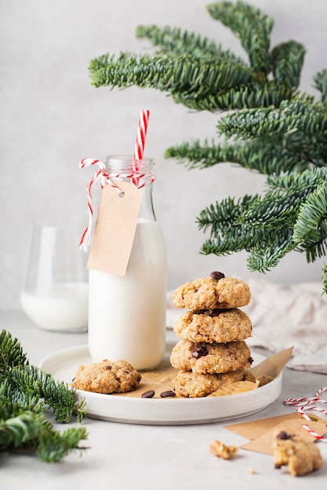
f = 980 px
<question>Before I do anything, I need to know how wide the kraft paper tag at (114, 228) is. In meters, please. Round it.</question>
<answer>0.03 meters.</answer>
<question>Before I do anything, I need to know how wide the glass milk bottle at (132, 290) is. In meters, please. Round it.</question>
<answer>0.07 meters.</answer>
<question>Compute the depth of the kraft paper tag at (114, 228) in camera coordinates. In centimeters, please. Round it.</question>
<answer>86 centimeters.</answer>
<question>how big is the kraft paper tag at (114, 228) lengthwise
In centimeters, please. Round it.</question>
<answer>8 centimeters.</answer>
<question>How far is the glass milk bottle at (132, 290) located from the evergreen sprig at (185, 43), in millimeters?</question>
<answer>285 millimeters.</answer>
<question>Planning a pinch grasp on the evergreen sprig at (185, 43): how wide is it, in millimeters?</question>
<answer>24 millimeters.</answer>
